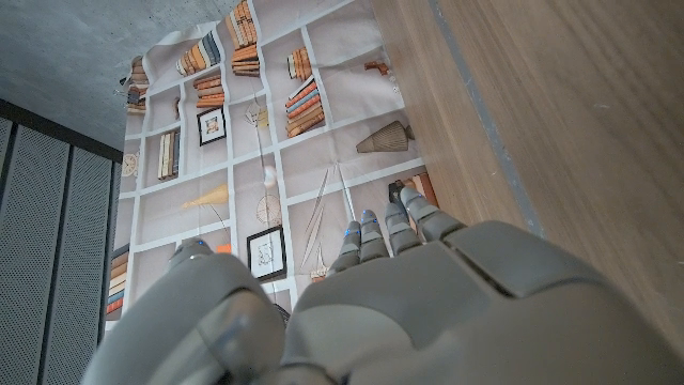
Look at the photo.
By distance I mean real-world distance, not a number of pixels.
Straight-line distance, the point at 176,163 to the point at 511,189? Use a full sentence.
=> The Euclidean distance from the point at 176,163 to the point at 511,189 measures 81.6 centimeters.
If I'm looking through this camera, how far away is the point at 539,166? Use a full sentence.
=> As far as I can tell, the point at 539,166 is 19.9 centimeters from the camera.
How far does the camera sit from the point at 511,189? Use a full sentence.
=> The point at 511,189 lies at roughly 24.3 centimeters from the camera.
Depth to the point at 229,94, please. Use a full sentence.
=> The camera sees the point at 229,94 at a depth of 74.9 centimeters.
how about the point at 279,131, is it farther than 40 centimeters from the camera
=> Yes.
